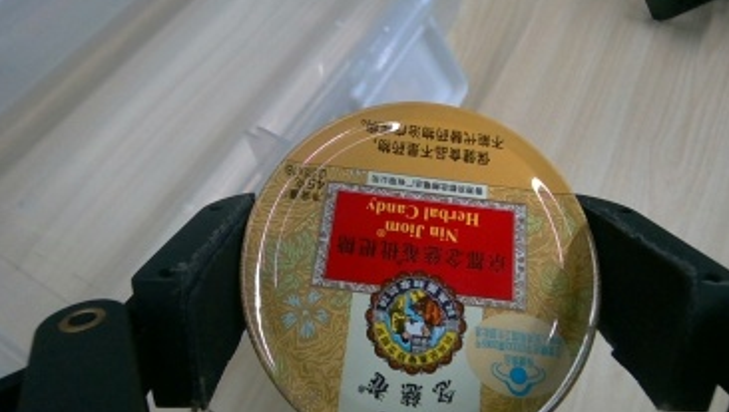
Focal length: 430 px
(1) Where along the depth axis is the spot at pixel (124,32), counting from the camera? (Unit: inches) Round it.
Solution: I'd estimate 12 in.
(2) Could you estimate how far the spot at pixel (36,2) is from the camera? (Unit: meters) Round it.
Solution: Close to 0.31 m.
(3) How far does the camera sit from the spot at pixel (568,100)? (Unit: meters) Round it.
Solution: 0.28 m.
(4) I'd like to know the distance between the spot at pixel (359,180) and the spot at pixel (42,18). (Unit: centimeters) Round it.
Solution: 34 cm
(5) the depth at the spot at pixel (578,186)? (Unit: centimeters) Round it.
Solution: Roughly 25 cm.
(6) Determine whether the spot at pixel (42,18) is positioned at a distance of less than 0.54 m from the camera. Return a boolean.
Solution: True
